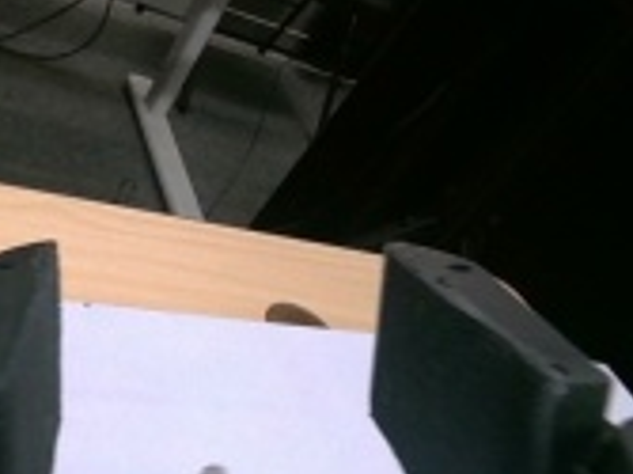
The spot at pixel column 161, row 430 is how far from the camera in inches? No need to be exact.
Looks like 13 inches.
How far does the spot at pixel column 217, row 206 sit from the spot at pixel column 415, row 263 in inches? No need to be exact.
The distance is about 64 inches.
How much farther from the camera is the spot at pixel column 217, row 206 than the spot at pixel column 214, row 312 in inches? No need to be exact.
I'd say 51 inches.
camera distance: the spot at pixel column 415, row 263 less than the spot at pixel column 206, row 396?
Yes.
Which sits further from the lens, the spot at pixel column 418, row 434 or the spot at pixel column 176, row 426?
The spot at pixel column 176, row 426 lies farther out.
Report the point-to-point distance between the spot at pixel column 206, row 396 and the spot at pixel column 176, row 426. Give it in inches. No need to be exact.
About 1 inch, straight-line.
